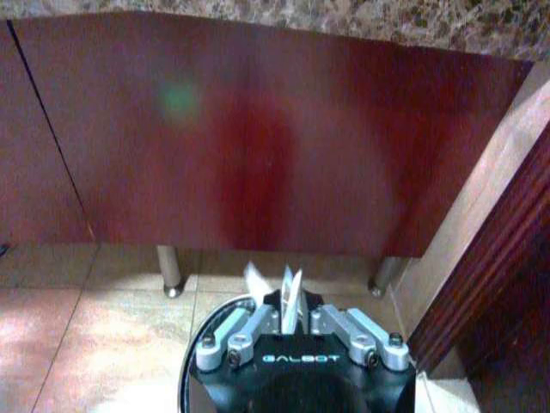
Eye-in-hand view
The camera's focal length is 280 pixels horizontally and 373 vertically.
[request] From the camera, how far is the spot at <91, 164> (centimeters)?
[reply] 45.8 centimeters
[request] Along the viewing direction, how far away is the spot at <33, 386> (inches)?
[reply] 22.1 inches
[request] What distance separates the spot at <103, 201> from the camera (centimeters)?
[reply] 49.9 centimeters
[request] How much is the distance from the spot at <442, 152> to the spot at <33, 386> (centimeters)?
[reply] 85.9 centimeters
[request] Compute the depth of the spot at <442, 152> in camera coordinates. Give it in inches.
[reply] 19.4 inches
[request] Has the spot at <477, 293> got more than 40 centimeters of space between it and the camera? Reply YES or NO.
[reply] YES
